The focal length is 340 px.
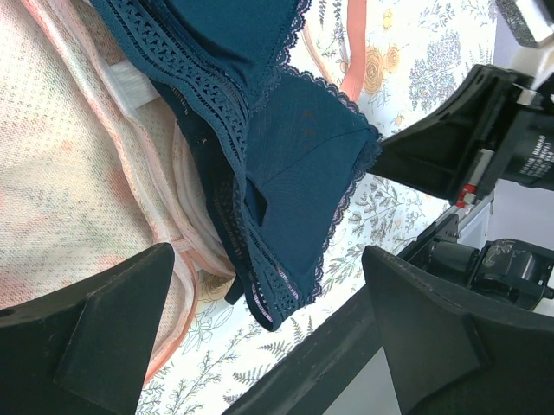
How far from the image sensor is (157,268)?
131mm

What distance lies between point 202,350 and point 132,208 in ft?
0.410

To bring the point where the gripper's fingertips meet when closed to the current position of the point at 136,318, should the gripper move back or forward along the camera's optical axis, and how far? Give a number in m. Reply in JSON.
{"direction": "back", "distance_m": 0.039}

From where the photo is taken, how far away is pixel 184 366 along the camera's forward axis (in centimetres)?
24.7

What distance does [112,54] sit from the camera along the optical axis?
0.174 meters

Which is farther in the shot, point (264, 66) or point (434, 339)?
point (264, 66)

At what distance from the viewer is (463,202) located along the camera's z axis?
263 mm

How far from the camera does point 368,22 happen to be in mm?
317

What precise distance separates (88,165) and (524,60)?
290 mm

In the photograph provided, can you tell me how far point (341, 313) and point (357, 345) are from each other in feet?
0.245

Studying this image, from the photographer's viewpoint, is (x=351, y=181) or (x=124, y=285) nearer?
(x=124, y=285)

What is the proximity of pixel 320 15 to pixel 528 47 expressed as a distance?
0.150 metres

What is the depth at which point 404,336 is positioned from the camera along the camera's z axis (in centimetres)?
10.4

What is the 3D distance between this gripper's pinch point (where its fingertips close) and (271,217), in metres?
0.060

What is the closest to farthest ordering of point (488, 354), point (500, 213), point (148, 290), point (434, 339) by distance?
point (488, 354), point (434, 339), point (148, 290), point (500, 213)

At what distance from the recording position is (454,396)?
7.7 cm

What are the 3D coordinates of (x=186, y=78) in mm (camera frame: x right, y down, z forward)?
(-38, -60, 153)

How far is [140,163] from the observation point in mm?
196

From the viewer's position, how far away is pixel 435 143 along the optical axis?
0.267 metres

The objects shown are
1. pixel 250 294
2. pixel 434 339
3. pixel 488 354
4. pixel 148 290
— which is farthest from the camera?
pixel 250 294

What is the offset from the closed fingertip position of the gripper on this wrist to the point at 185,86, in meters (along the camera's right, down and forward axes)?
(-0.037, -0.074, 0.003)

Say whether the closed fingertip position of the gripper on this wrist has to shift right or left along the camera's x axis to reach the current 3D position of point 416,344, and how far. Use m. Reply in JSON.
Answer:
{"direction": "right", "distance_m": 0.043}

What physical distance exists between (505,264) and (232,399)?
1.201 ft

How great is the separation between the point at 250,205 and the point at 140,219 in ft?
0.222

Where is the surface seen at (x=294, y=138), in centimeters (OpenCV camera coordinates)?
(1.6, -4.6, 21.6)

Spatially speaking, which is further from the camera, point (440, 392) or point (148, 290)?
point (148, 290)

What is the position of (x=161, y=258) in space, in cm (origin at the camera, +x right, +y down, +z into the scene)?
(-4.3, 1.9, 13.6)
